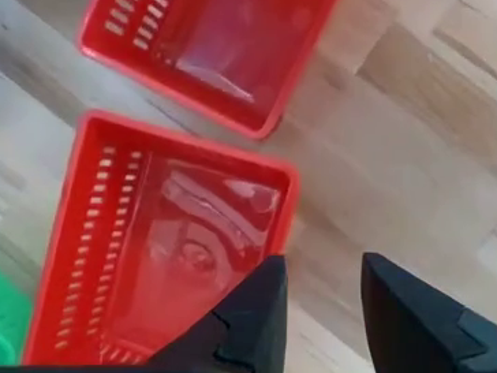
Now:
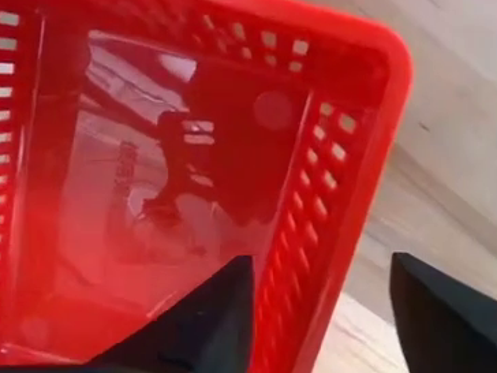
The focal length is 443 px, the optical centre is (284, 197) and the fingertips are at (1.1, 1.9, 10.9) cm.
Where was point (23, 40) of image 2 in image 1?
[141, 164]
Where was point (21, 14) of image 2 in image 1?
[141, 153]
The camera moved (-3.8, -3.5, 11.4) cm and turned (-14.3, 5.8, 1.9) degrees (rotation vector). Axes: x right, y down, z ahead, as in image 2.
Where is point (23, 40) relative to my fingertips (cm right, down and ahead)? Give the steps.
Same point in image 1: (141, 164)
Lens distortion: small
Corrected for the turn = (141, 164) rotated by (14.3, -5.8, -1.9) degrees = (77, 51)
Disparity in x = 77 - 23 = 54 px
Pixels from centre = 77 - 284 = -207 px
Depth = (focal length · move right - pixels from centre · move ahead) / disparity = (443 · (-3.8) - (-207) · 11.4) / 54 = (-1683.4 - (-2359.8)) / 54 = 676.4 / 54 = 12.5 cm
Right of the camera = (x - centre x) · depth / focal length = (23 - 284) · 12.5 / 443 = -7.4 cm
Down from the camera = (y - centre y) · depth / focal length = (40 - 197) · 12.5 / 443 = -4.4 cm
Offset = (right, down, depth) - fingertips = (-7.4, -4.4, 12.5) - (1.1, 1.9, 10.9) = (-8.5, -6.3, 1.6) cm
Between the fingers? no
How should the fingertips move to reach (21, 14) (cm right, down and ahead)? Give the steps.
Same point in image 1: (141, 153)
Lens distortion: small
Corrected for the turn = (141, 153) rotated by (14.3, -5.8, -1.9) degrees = (76, 38)
Disparity in x = 76 - 21 = 55 px
Pixels from centre = 76 - 284 = -208 px
Depth = (focal length · move right - pixels from centre · move ahead) / disparity = (443 · (-3.8) - (-208) · 11.4) / 55 = (-1683.4 - (-2371.2)) / 55 = 687.8 / 55 = 12.5 cm
Right of the camera = (x - centre x) · depth / focal length = (21 - 284) · 12.5 / 443 = -7.4 cm
Down from the camera = (y - centre y) · depth / focal length = (14 - 197) · 12.5 / 443 = -5.2 cm
Offset = (right, down, depth) - fingertips = (-7.4, -5.2, 12.5) - (1.1, 1.9, 10.9) = (-8.5, -7.1, 1.6) cm
Between the fingers? no
